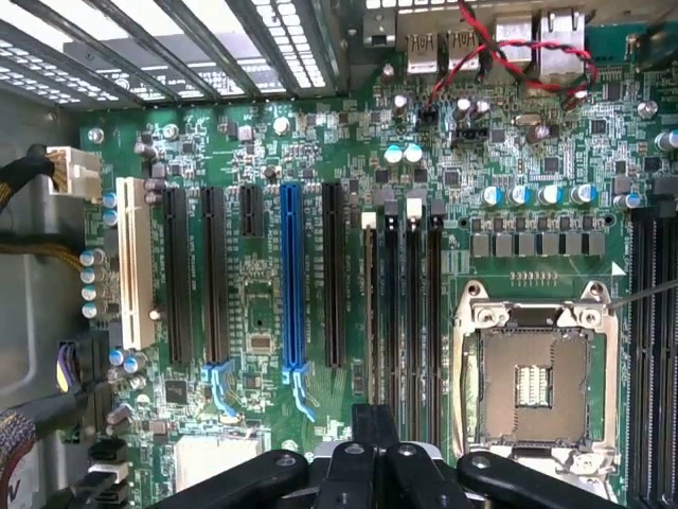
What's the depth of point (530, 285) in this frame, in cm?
20.0 cm from the camera.
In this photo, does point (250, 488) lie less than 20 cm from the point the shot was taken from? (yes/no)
yes
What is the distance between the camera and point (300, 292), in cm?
Around 20.6 cm.
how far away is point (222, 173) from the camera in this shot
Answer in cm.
Close to 21.4 cm.
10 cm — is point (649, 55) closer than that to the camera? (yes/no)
no
